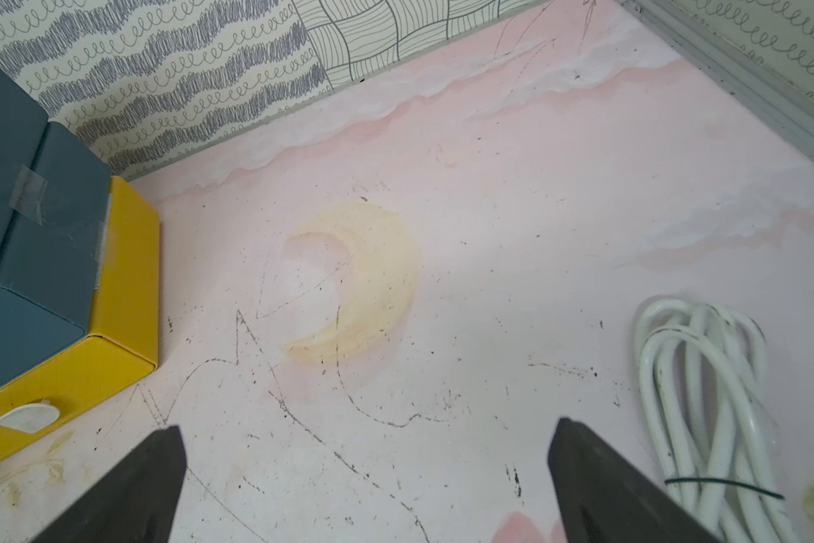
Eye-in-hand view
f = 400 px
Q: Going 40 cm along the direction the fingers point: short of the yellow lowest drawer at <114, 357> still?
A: No
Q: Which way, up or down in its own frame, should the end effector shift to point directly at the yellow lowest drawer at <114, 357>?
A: down
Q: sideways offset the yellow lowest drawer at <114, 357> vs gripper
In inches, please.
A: left by 8
